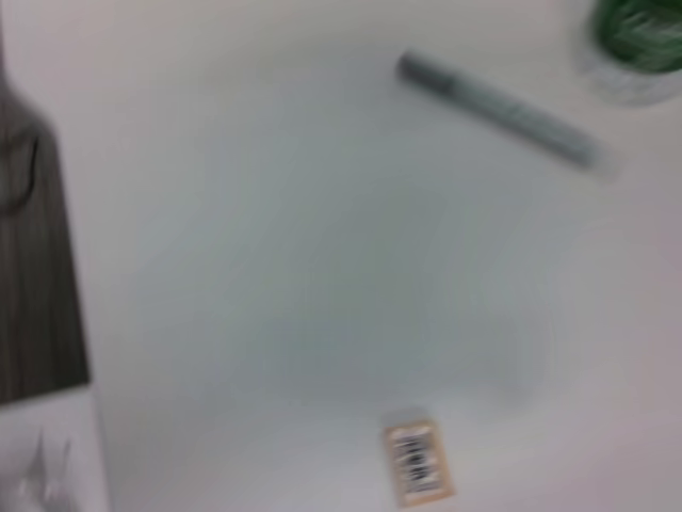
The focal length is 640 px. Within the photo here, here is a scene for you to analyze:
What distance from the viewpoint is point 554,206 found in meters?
0.32

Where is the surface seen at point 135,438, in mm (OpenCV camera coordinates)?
(-94, 80, 287)

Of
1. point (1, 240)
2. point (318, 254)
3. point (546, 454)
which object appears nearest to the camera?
point (546, 454)

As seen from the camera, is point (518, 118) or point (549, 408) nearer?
point (549, 408)

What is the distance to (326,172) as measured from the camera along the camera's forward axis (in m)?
0.33

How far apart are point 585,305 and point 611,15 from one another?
0.15 m

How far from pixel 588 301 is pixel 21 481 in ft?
0.87

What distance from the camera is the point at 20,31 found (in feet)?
1.24

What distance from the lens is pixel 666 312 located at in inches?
11.82

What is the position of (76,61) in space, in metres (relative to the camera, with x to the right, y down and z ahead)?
(-0.153, -0.110, 0.367)

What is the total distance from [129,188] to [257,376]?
0.12 meters

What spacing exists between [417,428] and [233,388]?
0.08 meters

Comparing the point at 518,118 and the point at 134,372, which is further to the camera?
the point at 518,118

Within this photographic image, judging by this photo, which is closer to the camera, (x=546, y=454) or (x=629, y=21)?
(x=546, y=454)

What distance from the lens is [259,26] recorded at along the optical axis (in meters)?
0.37

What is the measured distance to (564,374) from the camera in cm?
29.1

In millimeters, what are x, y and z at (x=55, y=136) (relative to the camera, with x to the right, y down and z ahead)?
(-156, -65, 348)

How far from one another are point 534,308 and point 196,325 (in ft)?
0.52

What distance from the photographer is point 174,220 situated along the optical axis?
12.86 inches

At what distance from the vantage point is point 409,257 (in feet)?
1.03

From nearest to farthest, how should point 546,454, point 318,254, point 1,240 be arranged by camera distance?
point 546,454, point 318,254, point 1,240

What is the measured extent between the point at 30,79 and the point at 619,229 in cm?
32.4

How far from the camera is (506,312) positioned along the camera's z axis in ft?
0.99
